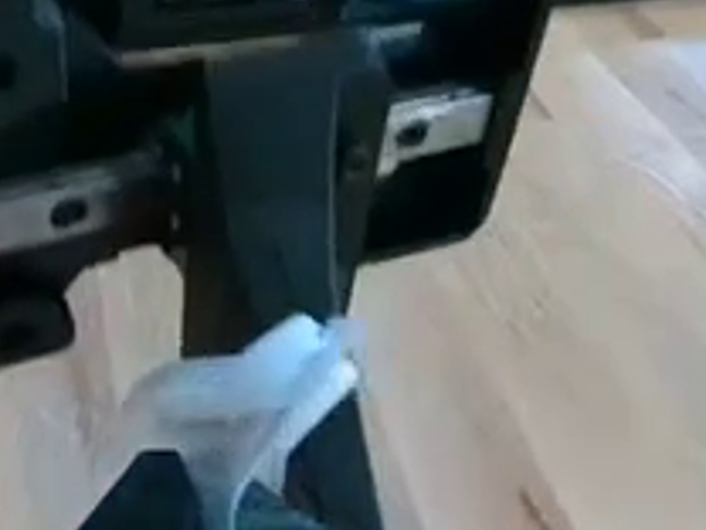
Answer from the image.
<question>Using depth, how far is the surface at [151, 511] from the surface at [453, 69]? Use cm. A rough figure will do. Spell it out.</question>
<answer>Twelve centimetres</answer>
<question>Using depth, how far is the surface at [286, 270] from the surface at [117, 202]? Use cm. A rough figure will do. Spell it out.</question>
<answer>Four centimetres</answer>
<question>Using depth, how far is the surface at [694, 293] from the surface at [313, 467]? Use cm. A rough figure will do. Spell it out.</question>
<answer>Thirty-five centimetres</answer>
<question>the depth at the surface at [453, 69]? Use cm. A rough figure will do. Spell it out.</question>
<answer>Nineteen centimetres</answer>
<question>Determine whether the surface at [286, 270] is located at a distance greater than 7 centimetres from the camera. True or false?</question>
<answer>True</answer>
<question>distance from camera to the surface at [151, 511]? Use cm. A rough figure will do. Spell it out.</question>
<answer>Nine centimetres</answer>
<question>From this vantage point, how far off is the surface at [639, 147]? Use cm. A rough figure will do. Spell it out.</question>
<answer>Fifty-three centimetres</answer>
